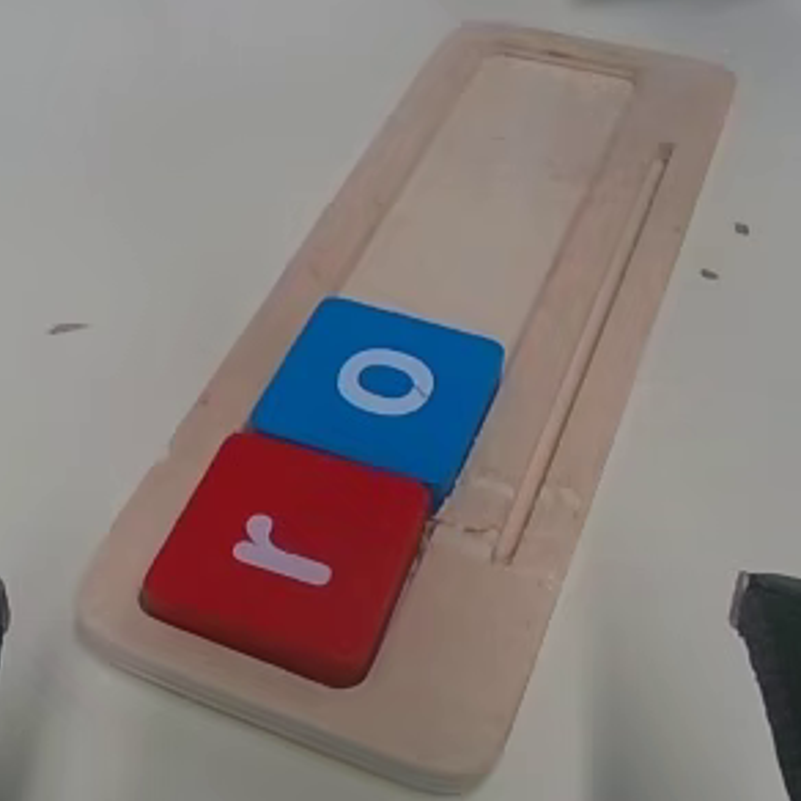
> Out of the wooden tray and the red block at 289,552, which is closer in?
the red block
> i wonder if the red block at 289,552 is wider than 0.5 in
Yes
